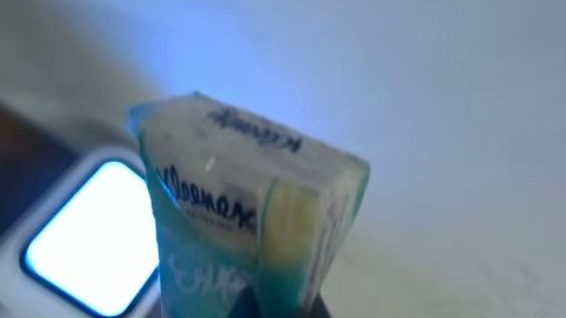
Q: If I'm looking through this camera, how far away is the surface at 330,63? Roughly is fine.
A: Approximately 20 centimetres.
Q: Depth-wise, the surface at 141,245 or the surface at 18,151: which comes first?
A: The nearer one is the surface at 141,245.
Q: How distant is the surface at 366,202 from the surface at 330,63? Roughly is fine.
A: About 11 centimetres.
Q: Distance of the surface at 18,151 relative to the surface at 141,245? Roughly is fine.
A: Roughly 14 centimetres in a straight line.
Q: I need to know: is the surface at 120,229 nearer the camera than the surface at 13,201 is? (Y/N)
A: Y
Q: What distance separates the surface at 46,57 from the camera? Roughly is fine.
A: It's about 26 centimetres away.
